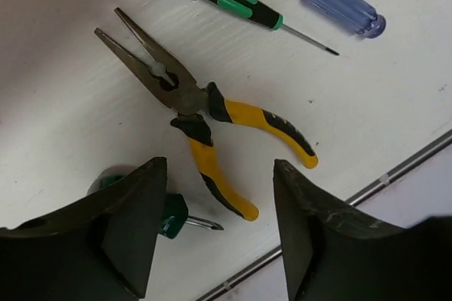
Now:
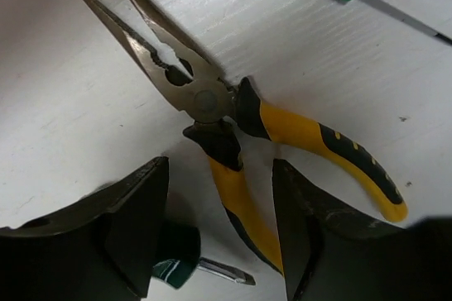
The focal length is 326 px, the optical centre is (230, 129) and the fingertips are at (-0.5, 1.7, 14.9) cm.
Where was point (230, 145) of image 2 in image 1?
[205, 129]
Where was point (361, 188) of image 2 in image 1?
[289, 148]
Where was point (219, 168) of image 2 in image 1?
[198, 145]
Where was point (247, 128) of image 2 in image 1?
[217, 116]
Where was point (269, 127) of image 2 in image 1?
[232, 115]
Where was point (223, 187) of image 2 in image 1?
[201, 159]
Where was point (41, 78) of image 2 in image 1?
[54, 92]
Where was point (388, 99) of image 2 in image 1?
[301, 89]
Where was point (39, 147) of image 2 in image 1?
[48, 148]
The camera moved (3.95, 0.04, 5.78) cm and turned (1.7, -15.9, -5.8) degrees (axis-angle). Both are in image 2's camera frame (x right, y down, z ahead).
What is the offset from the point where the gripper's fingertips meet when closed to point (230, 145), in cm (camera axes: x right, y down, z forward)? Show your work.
In image 1: (205, 129)
Lens distortion: small
Without the rotation = (205, 129) rotated by (-1.7, 15.9, 5.8) degrees = (296, 141)
Disparity in x = 296 - 230 = 66 px
Pixels from centre = 296 - 230 = 66 px
Depth = (focal length * move right - pixels from centre * move ahead) / disparity = (326 * 3.95 - 66 * 5.78) / 66 = (1287.7 - 381.48) / 66 = 906.22 / 66 = 13.7 cm
Right of the camera = (x - centre x) * depth / focal length = (230 - 230) * 13.7 / 326 = 0.0 cm
Down from the camera = (y - centre y) * depth / focal length = (145 - 129) * 13.7 / 326 = 0.7 cm
From the fingertips = (right, down, depth) - fingertips = (0.0, 0.7, 13.7) - (-0.5, 1.7, 14.9) = (0.5, -1.0, -1.2) cm
Between the fingers? maybe
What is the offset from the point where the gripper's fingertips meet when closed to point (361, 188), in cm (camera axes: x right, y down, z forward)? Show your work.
In image 1: (289, 148)
Lens distortion: small
Without the rotation = (289, 148) rotated by (-1.7, 15.9, 5.8) degrees = (387, 171)
Disparity in x = 387 - 361 = 26 px
Pixels from centre = 387 - 230 = 157 px
Depth = (focal length * move right - pixels from centre * move ahead) / disparity = (326 * 3.95 - 157 * 5.78) / 26 = (1287.7 - 907.46) / 26 = 380.24 / 26 = 14.6 cm
Right of the camera = (x - centre x) * depth / focal length = (361 - 230) * 14.6 / 326 = 5.9 cm
Down from the camera = (y - centre y) * depth / focal length = (188 - 129) * 14.6 / 326 = 2.6 cm
From the fingertips = (right, down, depth) - fingertips = (5.9, 2.6, 14.6) - (-0.5, 1.7, 14.9) = (6.4, 0.9, -0.3) cm
Between the fingers? no
